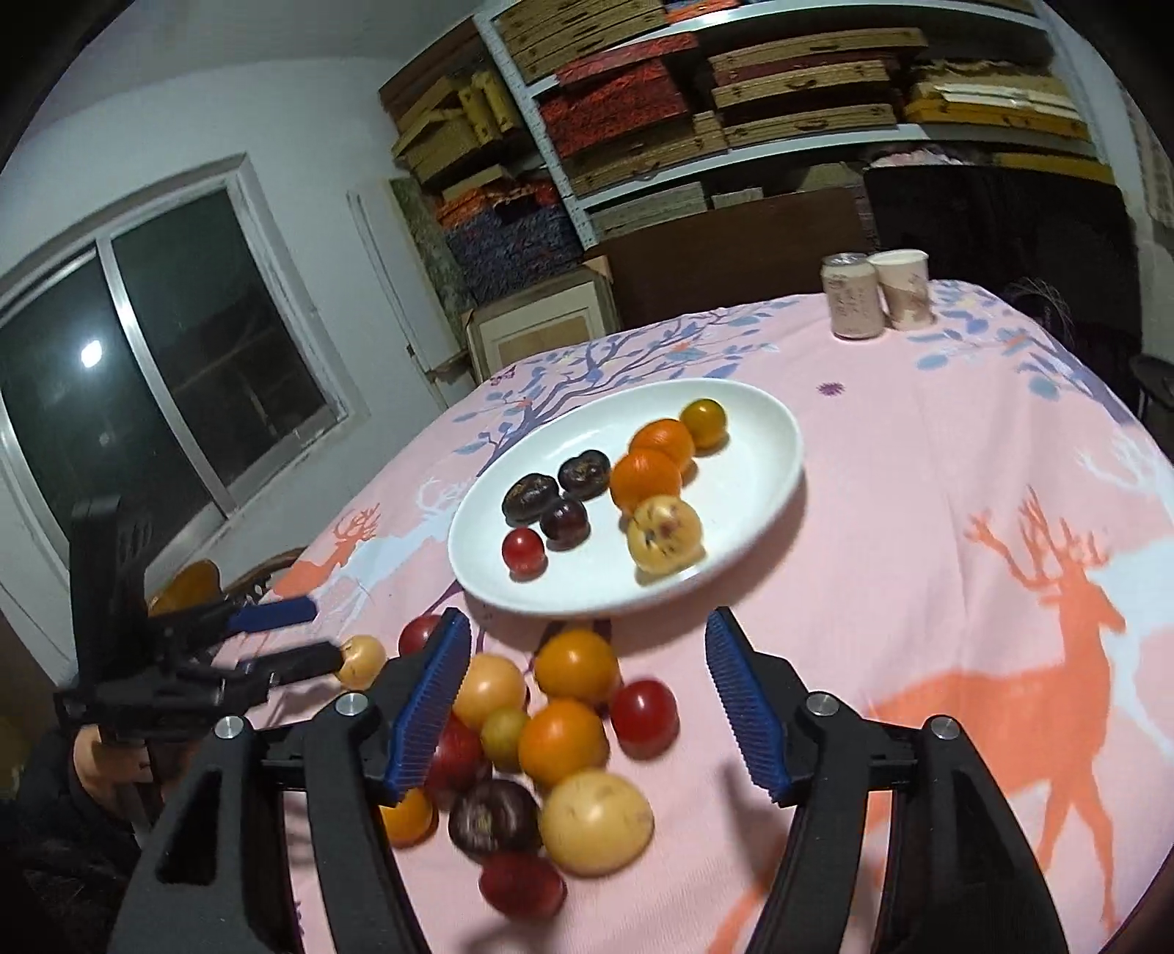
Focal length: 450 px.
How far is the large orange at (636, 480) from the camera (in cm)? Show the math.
Real size ≈ 4.4 cm
Opposite edges: (611, 491), (676, 464)
Size in the image = √((676 - 611)² + (491 - 464)²) = 70 px
Distance = focal length · real size / size in the image = 450 · 4.4 / 70 = 28.3 cm
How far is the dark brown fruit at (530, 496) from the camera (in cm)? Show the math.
Real size ≈ 4.6 cm
Opposite edges: (507, 519), (550, 478)
Size in the image = √((550 - 507)² + (519 - 478)²) = 59 px
Distance = focal length · real size / size in the image = 450 · 4.6 / 59 = 35.1 cm
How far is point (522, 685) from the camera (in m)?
0.215
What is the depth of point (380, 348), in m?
1.441
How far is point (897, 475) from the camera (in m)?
0.238
